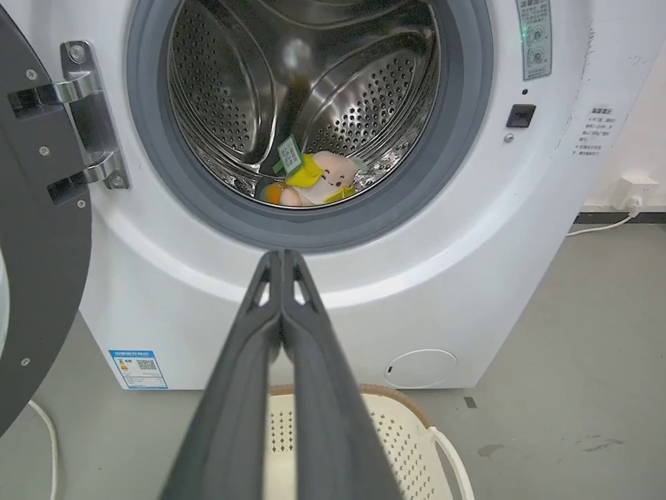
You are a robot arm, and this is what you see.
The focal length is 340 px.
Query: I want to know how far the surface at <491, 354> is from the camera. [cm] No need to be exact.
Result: It's 56 centimetres away.
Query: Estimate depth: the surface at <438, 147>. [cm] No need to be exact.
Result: That's 37 centimetres.
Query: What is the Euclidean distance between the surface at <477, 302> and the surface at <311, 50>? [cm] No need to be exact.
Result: They're about 52 centimetres apart.
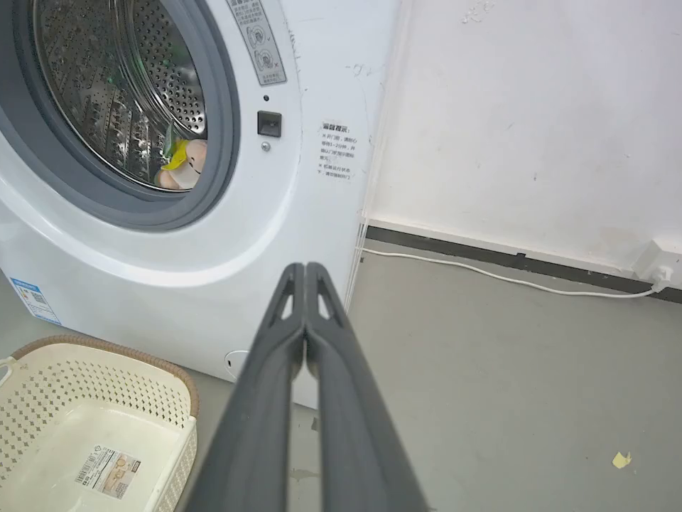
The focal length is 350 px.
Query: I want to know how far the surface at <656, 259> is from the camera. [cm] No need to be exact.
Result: It's 85 centimetres away.
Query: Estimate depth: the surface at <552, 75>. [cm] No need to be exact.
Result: That's 69 centimetres.
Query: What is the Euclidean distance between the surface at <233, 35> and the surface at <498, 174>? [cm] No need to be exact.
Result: They're about 70 centimetres apart.
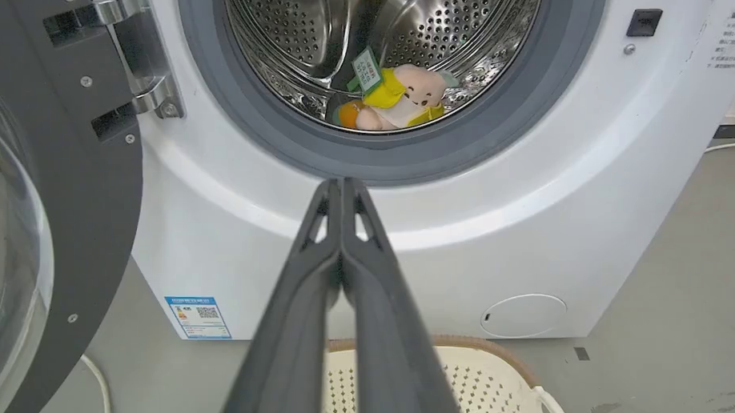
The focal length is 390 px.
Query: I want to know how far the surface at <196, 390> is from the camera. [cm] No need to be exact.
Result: It's 58 centimetres away.
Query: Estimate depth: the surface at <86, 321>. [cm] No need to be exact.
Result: That's 33 centimetres.
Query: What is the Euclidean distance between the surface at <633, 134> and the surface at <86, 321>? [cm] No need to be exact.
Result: They're about 52 centimetres apart.
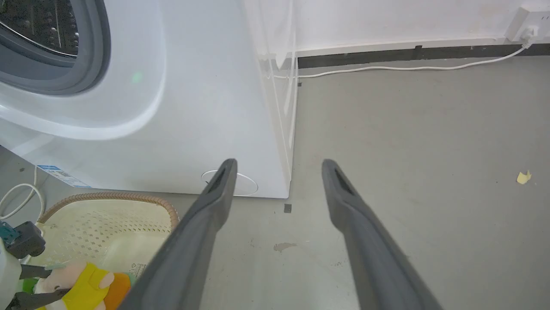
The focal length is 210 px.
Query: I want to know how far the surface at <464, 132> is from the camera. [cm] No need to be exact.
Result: It's 51 centimetres away.
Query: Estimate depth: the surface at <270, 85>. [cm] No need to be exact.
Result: That's 26 centimetres.
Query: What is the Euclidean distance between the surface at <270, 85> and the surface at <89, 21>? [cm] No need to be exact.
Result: They're about 20 centimetres apart.
